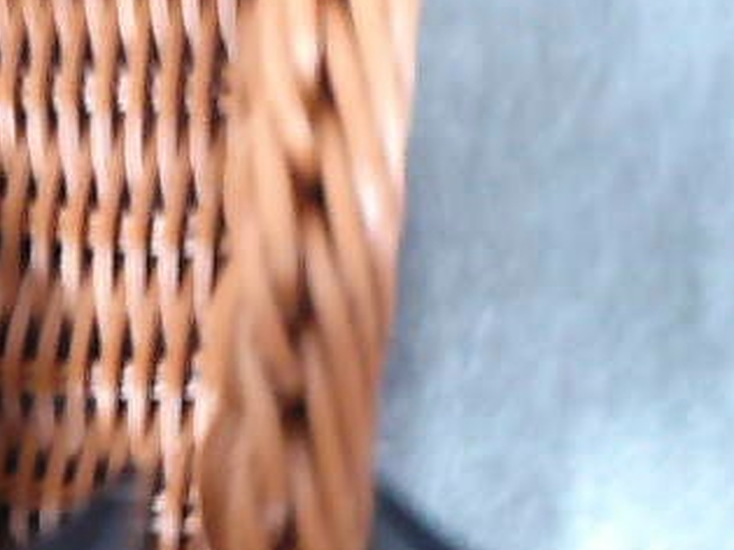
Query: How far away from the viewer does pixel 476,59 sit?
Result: 160 mm
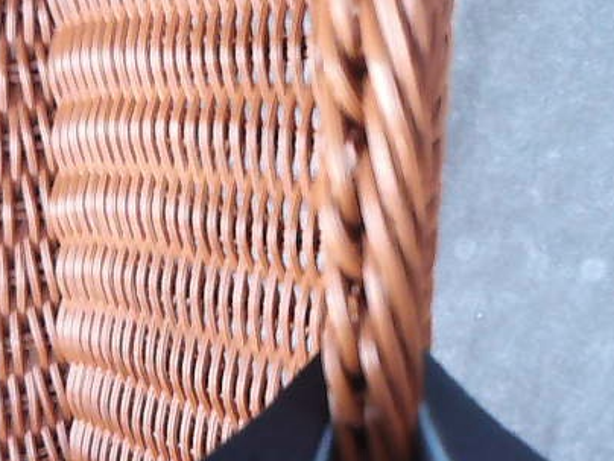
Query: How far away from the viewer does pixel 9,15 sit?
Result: 260 mm
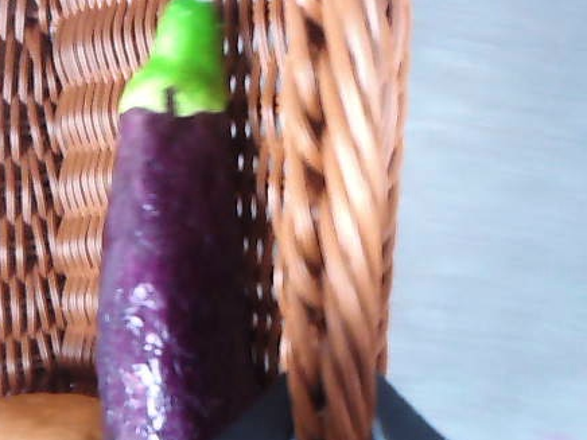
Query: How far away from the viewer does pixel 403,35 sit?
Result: 94 mm
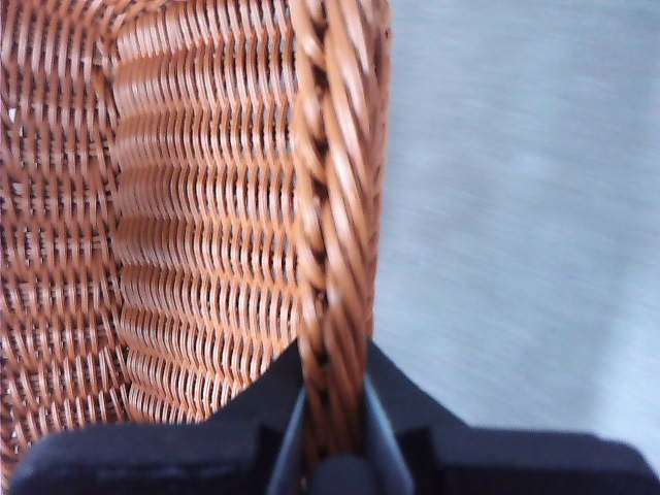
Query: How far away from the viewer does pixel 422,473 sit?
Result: 61 mm
